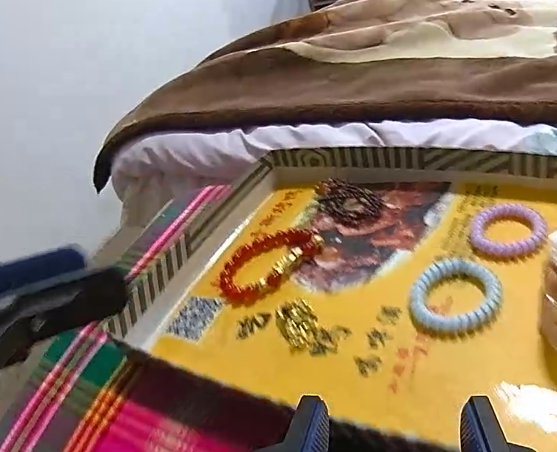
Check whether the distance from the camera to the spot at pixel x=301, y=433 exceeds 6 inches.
No.

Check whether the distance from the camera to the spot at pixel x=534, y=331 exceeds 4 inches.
Yes.

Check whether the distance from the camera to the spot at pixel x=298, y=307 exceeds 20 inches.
No.

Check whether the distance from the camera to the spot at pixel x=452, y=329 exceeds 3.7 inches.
Yes.

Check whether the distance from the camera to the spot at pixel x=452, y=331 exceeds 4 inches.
Yes.

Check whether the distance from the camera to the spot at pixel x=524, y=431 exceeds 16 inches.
No.

